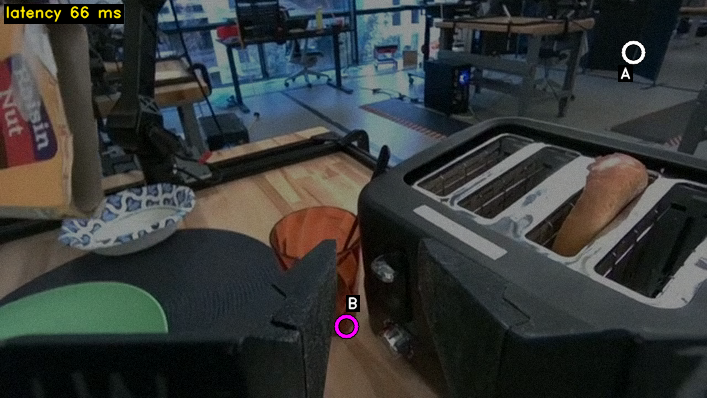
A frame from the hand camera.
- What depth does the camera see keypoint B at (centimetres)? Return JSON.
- {"result_cm": 37.8}
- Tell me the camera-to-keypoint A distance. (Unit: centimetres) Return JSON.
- {"result_cm": 395.8}
